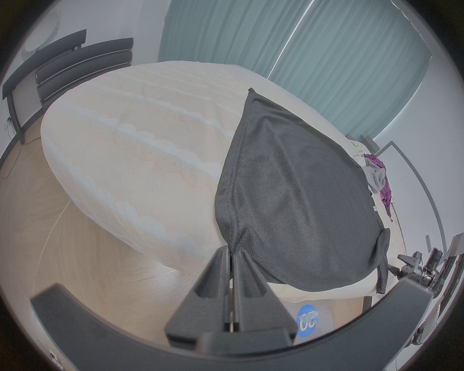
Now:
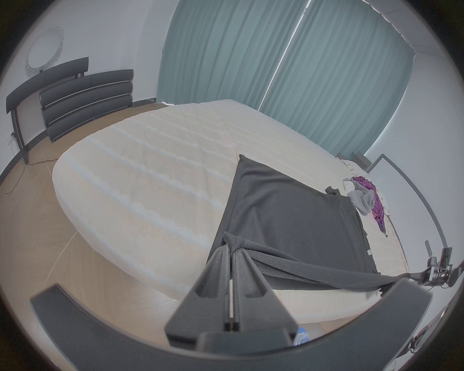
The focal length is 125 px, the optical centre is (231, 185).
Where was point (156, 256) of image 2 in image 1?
[142, 187]
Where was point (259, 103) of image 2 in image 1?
[268, 73]
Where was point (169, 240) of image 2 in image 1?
[164, 165]
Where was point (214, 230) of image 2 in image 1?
[230, 160]
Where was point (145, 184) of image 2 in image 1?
[141, 109]
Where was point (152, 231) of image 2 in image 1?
[140, 153]
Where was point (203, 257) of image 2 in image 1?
[213, 191]
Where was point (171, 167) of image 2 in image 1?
[174, 97]
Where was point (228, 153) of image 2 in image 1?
[240, 97]
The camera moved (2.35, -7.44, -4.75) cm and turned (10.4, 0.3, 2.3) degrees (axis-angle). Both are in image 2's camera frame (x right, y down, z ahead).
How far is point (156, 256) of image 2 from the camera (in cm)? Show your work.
In image 1: (142, 187)
Lens distortion: too large to triangulate
Depth ≈ 13.9 cm
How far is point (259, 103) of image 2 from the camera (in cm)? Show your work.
In image 1: (268, 73)
Lens distortion: too large to triangulate
Depth ≈ 136.5 cm
